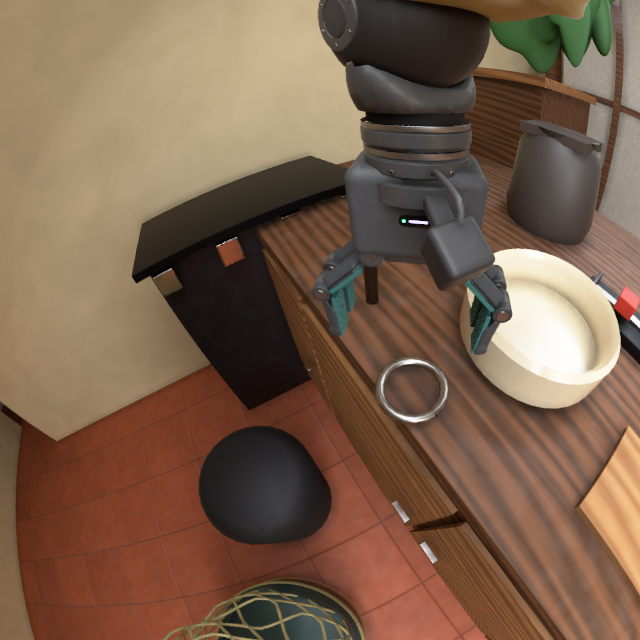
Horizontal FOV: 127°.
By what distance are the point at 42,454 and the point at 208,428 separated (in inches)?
65.46

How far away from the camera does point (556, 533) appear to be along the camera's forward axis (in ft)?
0.696

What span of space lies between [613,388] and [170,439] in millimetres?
1837

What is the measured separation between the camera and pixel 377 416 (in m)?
0.510

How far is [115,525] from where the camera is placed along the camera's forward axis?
1.026 meters

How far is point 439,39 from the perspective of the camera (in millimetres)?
69

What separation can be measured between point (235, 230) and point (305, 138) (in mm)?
684

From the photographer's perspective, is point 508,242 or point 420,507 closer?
point 420,507

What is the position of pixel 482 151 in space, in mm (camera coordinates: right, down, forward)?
(873, -905, 1193)

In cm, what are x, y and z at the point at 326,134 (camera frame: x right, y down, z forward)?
(3.1, -87.6, 116.8)

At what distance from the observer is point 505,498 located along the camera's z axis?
0.894 ft

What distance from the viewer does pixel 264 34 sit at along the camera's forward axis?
741mm

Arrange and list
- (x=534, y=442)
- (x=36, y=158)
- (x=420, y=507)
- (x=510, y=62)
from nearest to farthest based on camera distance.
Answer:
(x=534, y=442) < (x=420, y=507) < (x=36, y=158) < (x=510, y=62)

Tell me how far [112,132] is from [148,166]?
0.224m

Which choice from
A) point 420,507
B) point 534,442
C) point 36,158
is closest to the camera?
point 534,442

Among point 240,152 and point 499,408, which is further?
point 240,152

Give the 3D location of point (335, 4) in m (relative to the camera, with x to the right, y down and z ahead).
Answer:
(0.007, -0.137, 0.071)

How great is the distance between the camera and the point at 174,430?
1.432 meters

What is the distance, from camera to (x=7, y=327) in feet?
2.851

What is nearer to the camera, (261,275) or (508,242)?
(508,242)

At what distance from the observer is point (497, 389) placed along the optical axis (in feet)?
1.255

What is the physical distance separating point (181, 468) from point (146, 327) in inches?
30.59

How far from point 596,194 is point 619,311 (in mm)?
362
